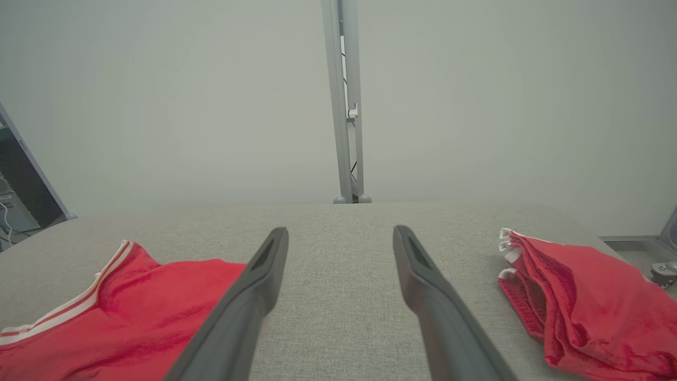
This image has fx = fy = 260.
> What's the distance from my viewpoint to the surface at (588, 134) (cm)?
Depth: 62.6cm.
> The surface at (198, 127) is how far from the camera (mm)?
It's about 726mm away.
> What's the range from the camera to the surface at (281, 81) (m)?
Depth: 0.652m.
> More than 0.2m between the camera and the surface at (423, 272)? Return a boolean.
false
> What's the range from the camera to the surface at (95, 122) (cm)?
73.9cm, roughly.
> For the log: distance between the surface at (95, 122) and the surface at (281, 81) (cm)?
I'd say 57.4cm.
